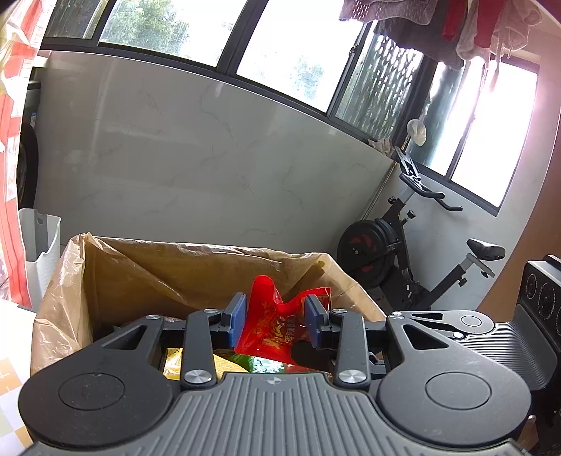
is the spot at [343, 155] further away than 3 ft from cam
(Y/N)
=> Y
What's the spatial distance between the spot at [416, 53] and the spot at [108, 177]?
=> 8.1 ft
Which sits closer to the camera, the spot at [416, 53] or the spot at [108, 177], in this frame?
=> the spot at [108, 177]
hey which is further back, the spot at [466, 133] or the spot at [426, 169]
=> the spot at [426, 169]
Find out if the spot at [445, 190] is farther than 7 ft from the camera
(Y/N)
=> N
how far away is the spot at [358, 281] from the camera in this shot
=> 5.6 ft
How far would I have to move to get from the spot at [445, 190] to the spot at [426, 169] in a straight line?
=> 0.9 ft
